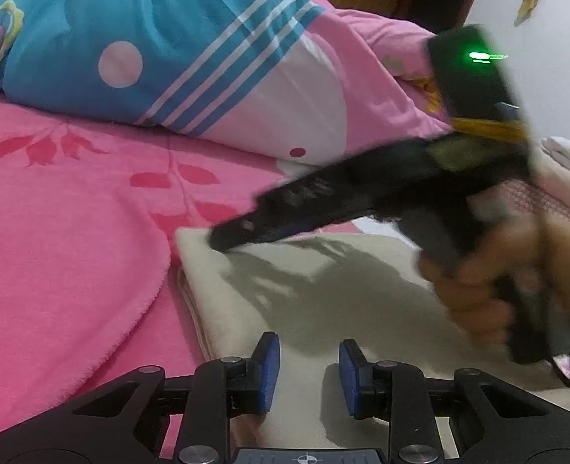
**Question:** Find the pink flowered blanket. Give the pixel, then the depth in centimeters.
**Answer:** x=34, y=241, 21 centimeters

